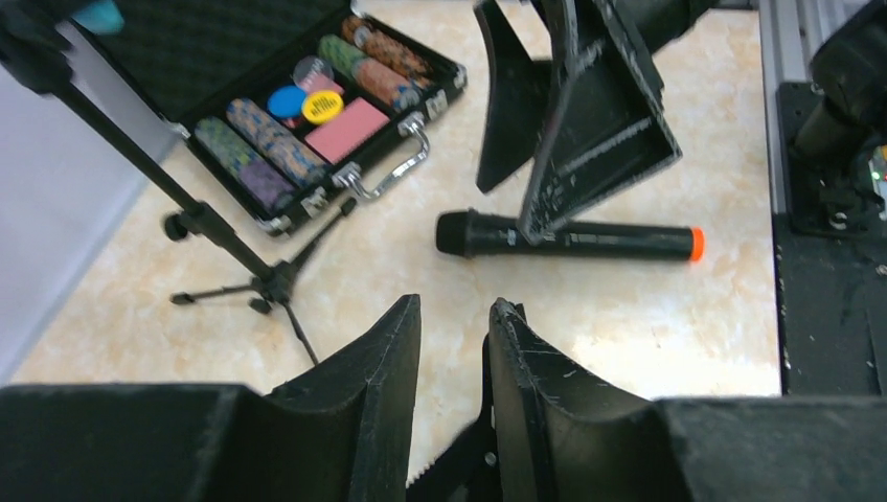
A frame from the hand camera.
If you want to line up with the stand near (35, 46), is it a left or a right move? left
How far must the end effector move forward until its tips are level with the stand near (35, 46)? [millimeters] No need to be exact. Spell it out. one hundred twenty-three millimetres
